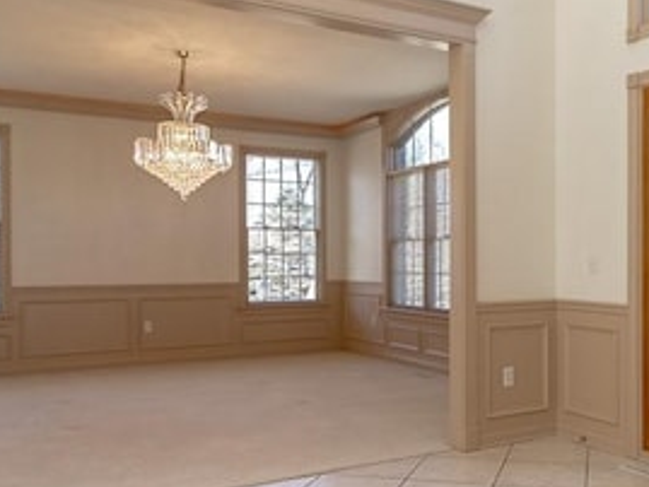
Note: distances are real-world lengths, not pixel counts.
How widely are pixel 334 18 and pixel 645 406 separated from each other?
2687 mm

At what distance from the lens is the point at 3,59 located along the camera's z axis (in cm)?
667

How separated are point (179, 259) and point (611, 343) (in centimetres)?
571

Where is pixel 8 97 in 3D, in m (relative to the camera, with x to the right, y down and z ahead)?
(-3.04, -1.43, 7.86)

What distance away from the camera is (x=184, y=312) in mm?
8540

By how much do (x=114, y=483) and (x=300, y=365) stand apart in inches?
166

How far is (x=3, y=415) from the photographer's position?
18.7 ft

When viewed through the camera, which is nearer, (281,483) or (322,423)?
(281,483)

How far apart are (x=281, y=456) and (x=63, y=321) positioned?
4.65 meters

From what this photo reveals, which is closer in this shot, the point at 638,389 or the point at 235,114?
the point at 638,389

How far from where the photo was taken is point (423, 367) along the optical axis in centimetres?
747

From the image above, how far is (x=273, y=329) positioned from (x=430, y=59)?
13.6 ft

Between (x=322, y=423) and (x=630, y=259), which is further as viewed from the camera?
(x=322, y=423)

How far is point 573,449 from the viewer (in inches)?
153

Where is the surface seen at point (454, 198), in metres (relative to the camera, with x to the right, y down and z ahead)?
(0.78, -0.26, 4.06)

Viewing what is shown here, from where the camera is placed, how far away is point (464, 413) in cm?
398

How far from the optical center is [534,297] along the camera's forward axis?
4.22 meters

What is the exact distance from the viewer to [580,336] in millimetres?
4099

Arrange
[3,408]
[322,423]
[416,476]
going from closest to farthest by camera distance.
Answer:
[416,476] < [322,423] < [3,408]

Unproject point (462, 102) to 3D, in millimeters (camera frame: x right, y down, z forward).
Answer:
(813, -812, 4043)

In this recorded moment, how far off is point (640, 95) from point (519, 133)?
0.76m

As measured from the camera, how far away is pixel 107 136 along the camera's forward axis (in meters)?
8.26

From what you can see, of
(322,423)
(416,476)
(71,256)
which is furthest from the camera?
(71,256)
